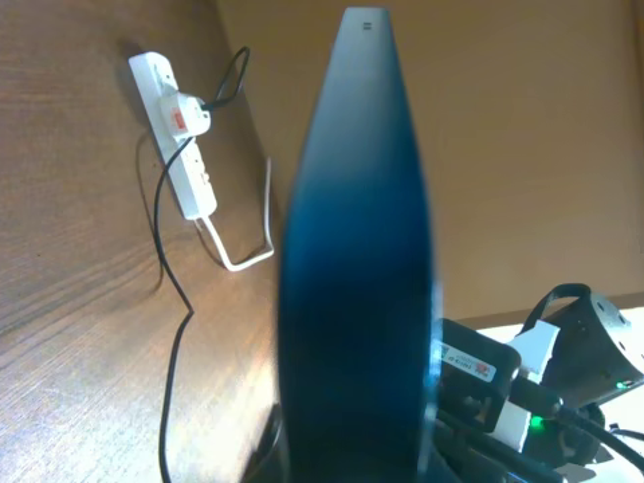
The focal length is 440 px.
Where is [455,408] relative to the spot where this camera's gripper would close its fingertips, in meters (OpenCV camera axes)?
(0.059, 0.050, 0.117)

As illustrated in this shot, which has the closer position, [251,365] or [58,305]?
[58,305]

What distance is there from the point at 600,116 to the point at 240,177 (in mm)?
690

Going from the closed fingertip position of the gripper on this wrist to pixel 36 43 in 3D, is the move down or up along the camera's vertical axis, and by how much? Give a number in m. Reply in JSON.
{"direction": "up", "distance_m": 0.208}

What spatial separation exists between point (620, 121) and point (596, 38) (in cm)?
16.2

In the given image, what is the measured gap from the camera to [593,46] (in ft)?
2.50

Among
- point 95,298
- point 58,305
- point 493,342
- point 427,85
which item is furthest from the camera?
point 427,85

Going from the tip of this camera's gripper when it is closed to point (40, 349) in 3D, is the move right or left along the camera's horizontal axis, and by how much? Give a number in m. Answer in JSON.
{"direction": "left", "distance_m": 0.214}

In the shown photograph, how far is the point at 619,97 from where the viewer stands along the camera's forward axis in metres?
0.77

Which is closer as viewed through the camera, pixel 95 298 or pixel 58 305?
pixel 58 305

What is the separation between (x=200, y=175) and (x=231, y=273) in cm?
15.9

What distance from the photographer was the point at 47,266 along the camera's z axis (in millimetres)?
362

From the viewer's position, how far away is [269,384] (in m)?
0.71

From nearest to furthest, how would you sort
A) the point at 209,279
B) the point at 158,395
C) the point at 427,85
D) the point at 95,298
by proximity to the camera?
the point at 95,298 → the point at 158,395 → the point at 209,279 → the point at 427,85

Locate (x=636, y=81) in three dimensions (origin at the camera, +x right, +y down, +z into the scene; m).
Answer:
(0.592, -0.303, 0.759)

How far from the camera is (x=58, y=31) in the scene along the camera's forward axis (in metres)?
0.44

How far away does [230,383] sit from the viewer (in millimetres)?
595

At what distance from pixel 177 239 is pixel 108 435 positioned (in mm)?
239

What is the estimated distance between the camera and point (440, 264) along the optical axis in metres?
0.92

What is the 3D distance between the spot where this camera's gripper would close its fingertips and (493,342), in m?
0.12

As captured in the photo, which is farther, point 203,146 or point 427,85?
point 427,85

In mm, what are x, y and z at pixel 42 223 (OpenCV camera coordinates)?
(-221, -14, 368)

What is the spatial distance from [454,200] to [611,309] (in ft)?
2.12

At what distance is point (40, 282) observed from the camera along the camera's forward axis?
0.35 metres

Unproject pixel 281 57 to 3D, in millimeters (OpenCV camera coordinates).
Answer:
(-82, -382, 912)

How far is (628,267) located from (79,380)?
0.95m

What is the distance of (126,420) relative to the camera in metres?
0.40
